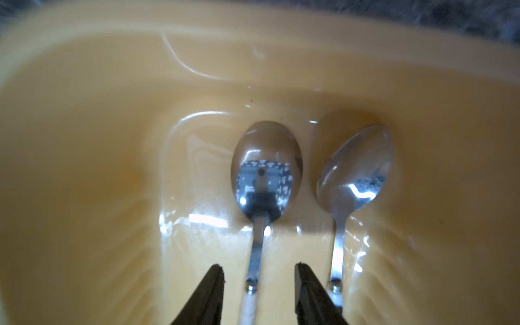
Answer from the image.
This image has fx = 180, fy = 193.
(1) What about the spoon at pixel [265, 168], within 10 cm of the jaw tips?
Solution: yes
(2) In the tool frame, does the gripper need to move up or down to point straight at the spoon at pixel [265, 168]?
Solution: up
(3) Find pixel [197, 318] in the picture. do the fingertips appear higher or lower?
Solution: higher
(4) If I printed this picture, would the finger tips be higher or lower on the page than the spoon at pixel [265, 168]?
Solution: lower
